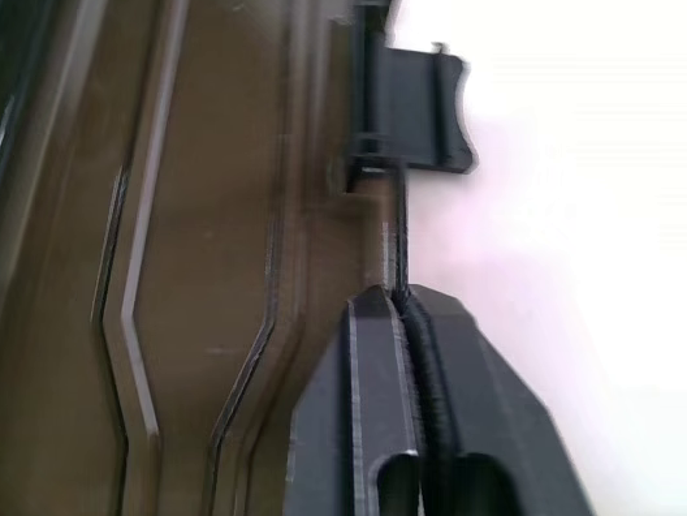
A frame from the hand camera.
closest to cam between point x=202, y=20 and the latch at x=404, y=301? the latch at x=404, y=301
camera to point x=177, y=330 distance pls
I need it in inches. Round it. 4 inches
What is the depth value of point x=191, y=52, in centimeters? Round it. 12 centimeters
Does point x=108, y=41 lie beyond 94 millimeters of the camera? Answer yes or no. yes
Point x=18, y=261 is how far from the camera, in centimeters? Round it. 9 centimeters
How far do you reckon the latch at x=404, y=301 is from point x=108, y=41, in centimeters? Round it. 9 centimeters
